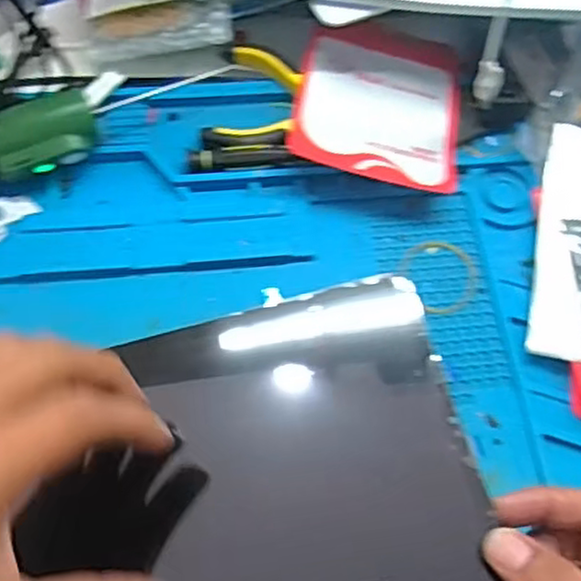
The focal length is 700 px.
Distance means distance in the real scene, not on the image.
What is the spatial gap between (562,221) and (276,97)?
0.660 feet

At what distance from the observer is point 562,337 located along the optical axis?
40.4cm

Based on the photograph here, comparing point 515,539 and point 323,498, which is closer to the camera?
point 515,539

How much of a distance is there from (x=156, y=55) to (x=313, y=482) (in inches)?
18.48

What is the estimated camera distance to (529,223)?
17.55 inches

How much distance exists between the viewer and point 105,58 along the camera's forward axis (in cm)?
44.5

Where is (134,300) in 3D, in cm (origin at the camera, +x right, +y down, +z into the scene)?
(-9.3, 0.6, 41.2)

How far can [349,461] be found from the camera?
28.73 inches

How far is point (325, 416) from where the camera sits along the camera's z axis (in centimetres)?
74.4

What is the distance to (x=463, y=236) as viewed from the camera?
443mm

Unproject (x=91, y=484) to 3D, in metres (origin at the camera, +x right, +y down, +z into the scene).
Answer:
(-0.122, 0.119, 0.420)

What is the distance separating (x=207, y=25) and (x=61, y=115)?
107mm

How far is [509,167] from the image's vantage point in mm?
469

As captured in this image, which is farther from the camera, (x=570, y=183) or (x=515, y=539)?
(x=570, y=183)

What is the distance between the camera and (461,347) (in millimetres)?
411

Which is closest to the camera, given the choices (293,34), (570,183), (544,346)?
(544,346)

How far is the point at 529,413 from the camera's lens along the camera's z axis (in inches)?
15.37

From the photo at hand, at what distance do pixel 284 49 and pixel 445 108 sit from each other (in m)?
0.13

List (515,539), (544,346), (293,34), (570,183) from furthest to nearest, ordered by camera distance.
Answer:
(293,34) > (570,183) > (544,346) > (515,539)

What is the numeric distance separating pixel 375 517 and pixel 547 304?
0.38m

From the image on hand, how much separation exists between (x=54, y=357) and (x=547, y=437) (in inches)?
10.47

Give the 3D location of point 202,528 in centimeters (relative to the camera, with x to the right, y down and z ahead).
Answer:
(-9.5, 25.8, 74.1)
